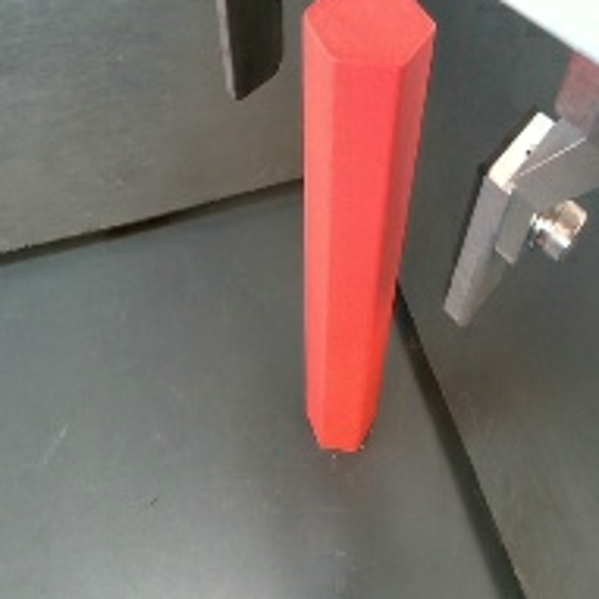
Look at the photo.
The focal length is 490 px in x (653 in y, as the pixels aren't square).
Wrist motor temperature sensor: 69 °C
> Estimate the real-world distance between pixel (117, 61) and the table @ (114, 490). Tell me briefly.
Roughly 17.2 cm.
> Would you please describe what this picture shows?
A red hexagonal column stands upright on a dark surface near dark upright panels, with dark gripper-like parts at the top and right, one of which has a shiny metal screw.
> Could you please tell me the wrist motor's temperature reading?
The wrist motor temperature reads 69 °C.
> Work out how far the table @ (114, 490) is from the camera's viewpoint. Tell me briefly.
Estimated at 22.0 cm.
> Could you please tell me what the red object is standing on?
A dark, flat surface
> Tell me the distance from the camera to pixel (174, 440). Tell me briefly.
23.1 cm or so.
